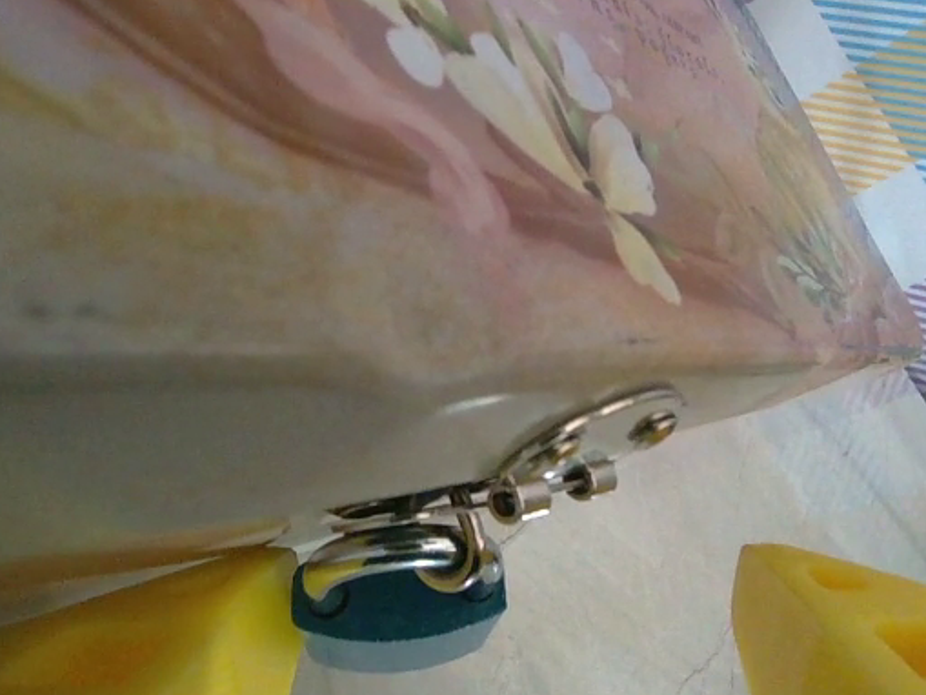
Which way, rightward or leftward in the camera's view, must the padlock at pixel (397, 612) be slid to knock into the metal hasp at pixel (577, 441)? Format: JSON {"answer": "rightward"}
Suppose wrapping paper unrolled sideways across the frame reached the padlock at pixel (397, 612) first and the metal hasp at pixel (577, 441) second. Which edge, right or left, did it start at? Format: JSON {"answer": "left"}
